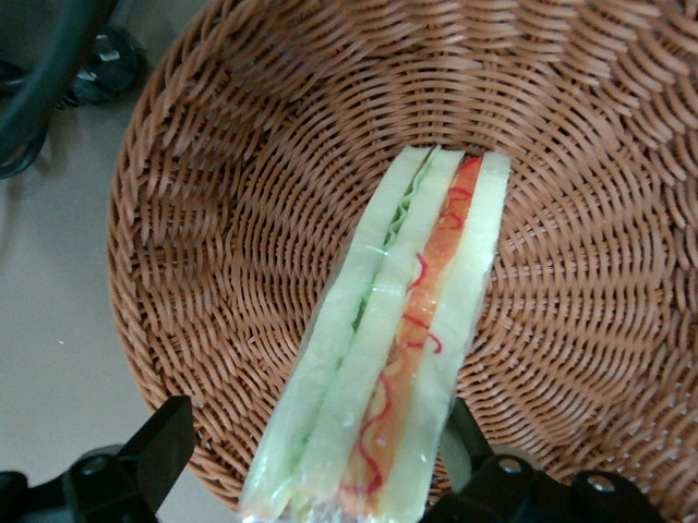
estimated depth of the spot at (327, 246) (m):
0.214
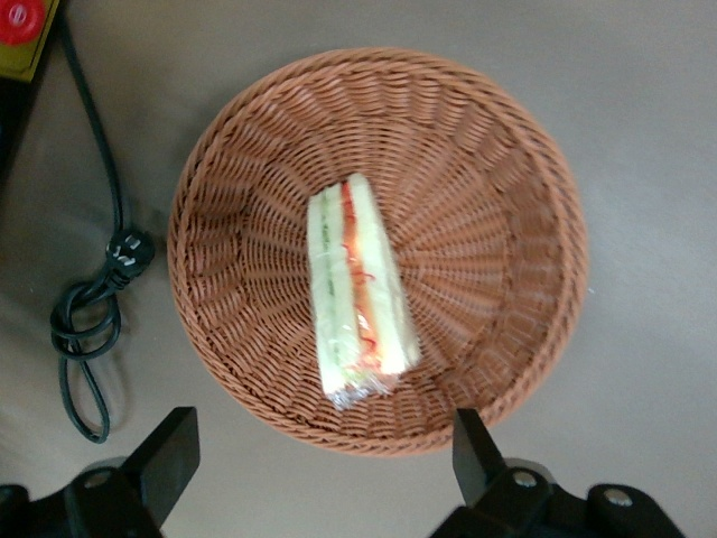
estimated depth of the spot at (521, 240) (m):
0.320
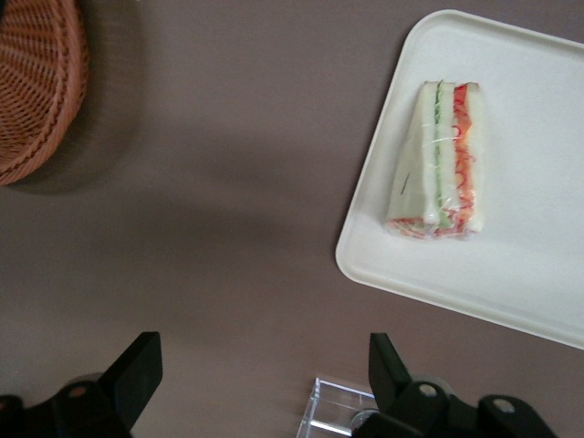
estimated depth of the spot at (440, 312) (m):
0.389
